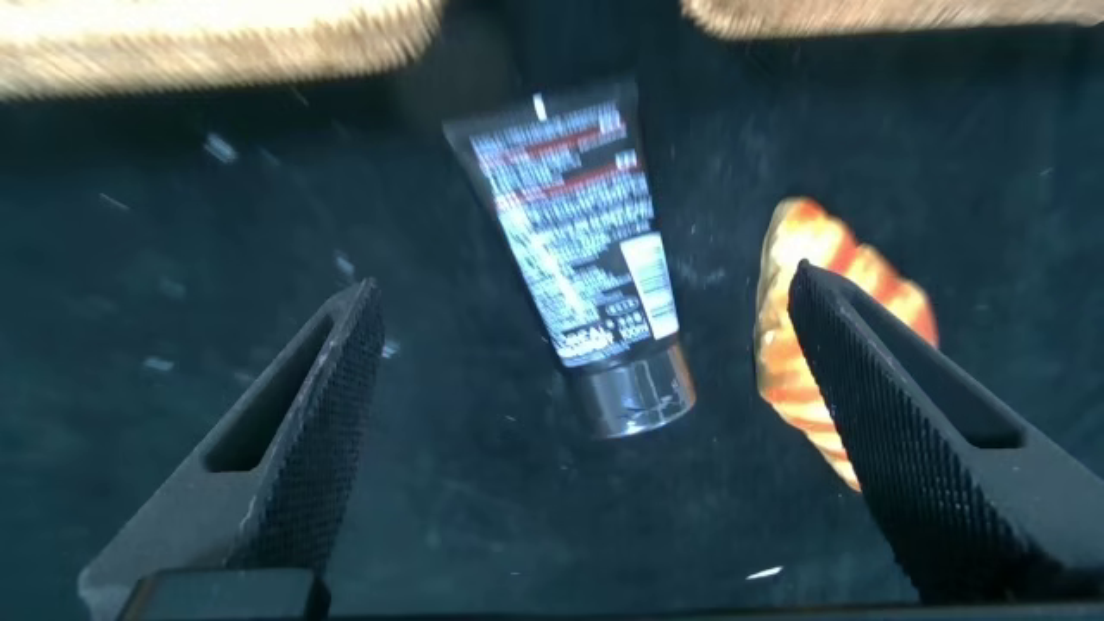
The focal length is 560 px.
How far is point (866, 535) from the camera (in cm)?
31.0
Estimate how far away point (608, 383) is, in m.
0.202
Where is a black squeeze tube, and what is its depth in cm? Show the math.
Location: (578, 259)
Edge pixels: (537, 95), (603, 437)
Apparent span = √((603 − 537)² + (437 − 95)²) = 348 px
True span ≈ 13.3 cm
Distance = focal length × true span / apparent span = 560 × 13.3 / 348 = 21.4 cm
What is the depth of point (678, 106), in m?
0.231
